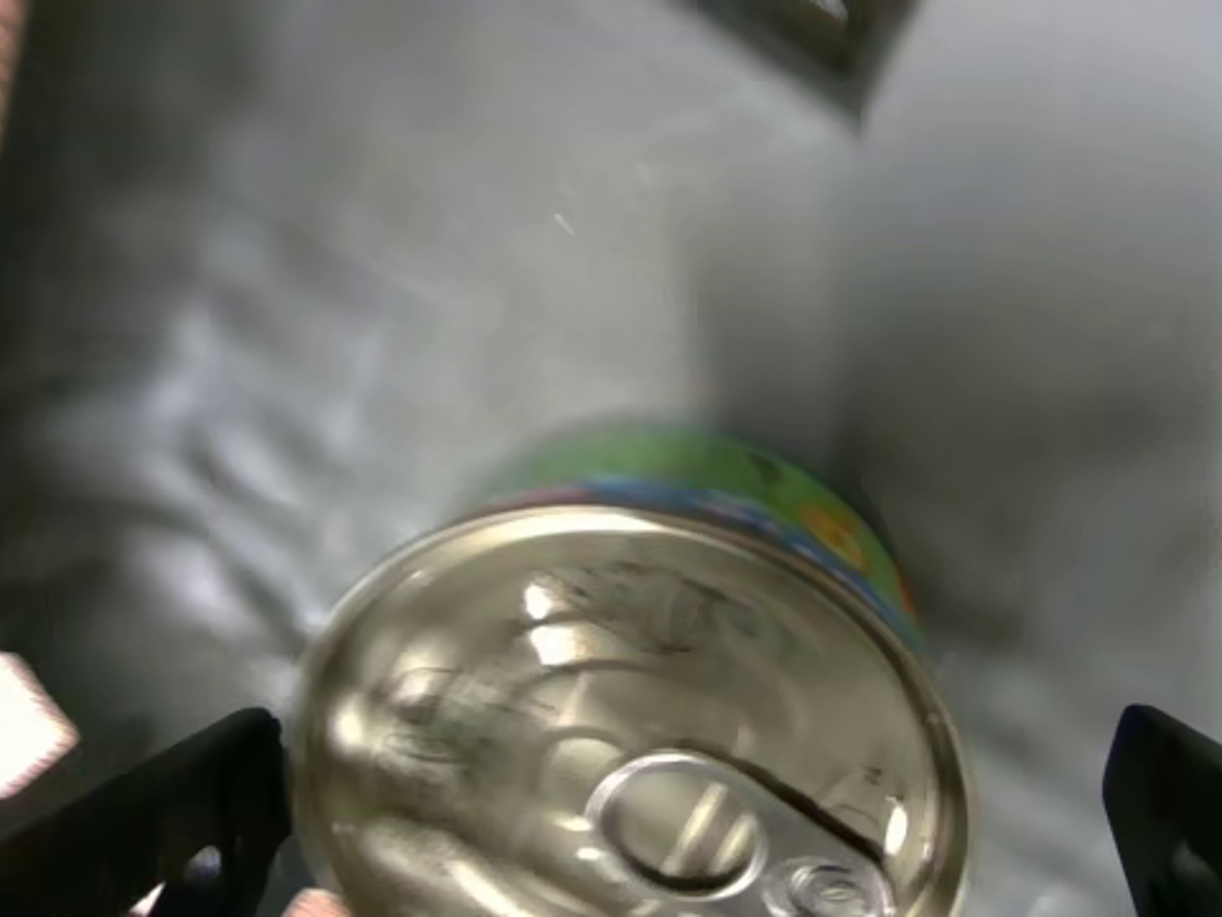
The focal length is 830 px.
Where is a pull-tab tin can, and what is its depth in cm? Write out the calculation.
Pixel: (622, 729)
Opposite edges: (306, 671), (922, 671)
Size in pixels = 922 - 306 = 616 px
Actual size ≈ 6.2 cm
Distance = focal length * actual size / size in pixels = 830 * 6.2 / 616 = 8.4 cm
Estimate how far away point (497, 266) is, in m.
0.101
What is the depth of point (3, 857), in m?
0.063
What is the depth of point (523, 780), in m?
0.085
